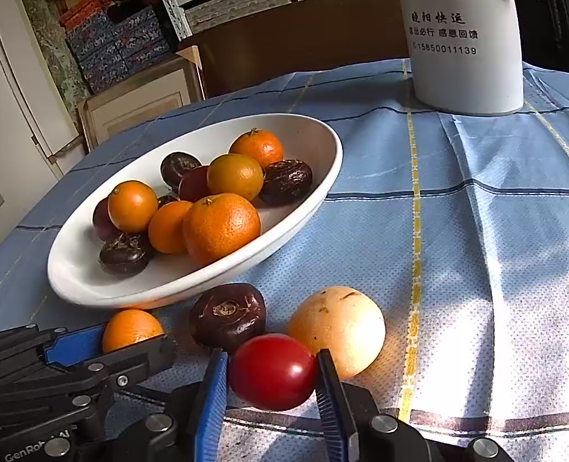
> Distance of the point at 325,116 from the lens in inches? No need to be exact.
16 inches.
> closer to camera: the red fruit at 274,373 or the pale round fruit at 337,329?
The red fruit.
> Camera distance of the point at 148,412 in inches? No need to be exact.
6 inches.
> Tell me the distance from the camera to the point at 129,119. Give it in inches. No need to be exact.
50 inches.
> depth of the point at 163,9
Give it in inches. No need to be exact.
44 inches.
> Estimate the distance from the camera to the point at 75,342. Give it in inches. No need to be exact.
6 inches.
